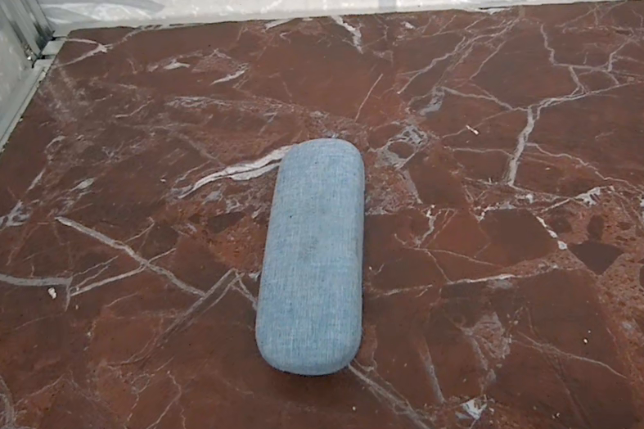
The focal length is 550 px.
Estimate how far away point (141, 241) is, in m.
0.40
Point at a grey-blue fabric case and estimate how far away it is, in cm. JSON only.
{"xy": [308, 300], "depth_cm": 31.5}
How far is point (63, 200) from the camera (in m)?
0.43
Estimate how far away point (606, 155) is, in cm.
41.0
